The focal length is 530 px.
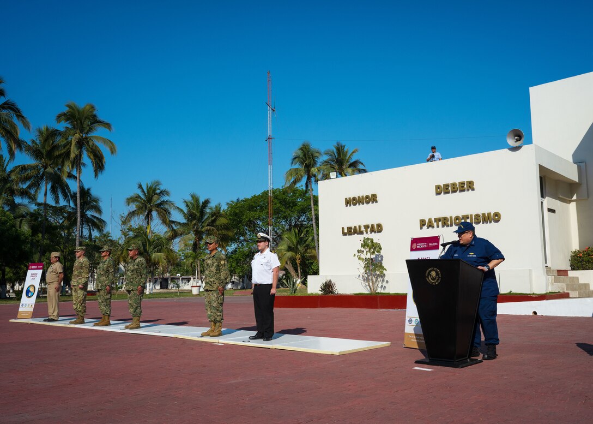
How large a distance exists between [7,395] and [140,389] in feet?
4.48

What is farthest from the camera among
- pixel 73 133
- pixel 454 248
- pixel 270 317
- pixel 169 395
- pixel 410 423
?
pixel 73 133

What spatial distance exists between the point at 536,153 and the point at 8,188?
41246 millimetres

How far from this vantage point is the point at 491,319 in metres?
7.13

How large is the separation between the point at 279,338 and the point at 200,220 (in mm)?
41225

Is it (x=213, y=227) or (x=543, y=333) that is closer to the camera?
(x=543, y=333)

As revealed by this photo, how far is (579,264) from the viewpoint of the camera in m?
19.4

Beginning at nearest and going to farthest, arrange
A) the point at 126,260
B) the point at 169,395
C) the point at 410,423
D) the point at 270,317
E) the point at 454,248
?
1. the point at 410,423
2. the point at 169,395
3. the point at 454,248
4. the point at 270,317
5. the point at 126,260

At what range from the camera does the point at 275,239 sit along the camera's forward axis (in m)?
55.6

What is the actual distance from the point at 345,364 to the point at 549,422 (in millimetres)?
3214

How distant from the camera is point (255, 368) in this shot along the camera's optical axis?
23.0ft

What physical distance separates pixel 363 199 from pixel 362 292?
3.71 metres

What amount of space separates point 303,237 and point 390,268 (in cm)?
2462

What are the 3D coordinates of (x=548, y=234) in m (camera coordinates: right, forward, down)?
(8.77, 18.36, 0.80)

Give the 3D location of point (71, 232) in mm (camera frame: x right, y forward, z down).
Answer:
(-22717, 53219, 2088)

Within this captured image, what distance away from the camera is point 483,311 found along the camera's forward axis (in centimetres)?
718

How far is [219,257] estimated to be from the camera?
33.4ft

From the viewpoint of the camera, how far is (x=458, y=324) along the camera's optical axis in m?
6.53

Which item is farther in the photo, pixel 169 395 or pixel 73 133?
pixel 73 133

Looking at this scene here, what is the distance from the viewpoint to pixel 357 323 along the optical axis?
42.9ft

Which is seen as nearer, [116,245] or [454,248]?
[454,248]

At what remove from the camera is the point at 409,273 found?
707cm

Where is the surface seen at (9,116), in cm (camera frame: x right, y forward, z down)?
(-1729, 3181, -575)
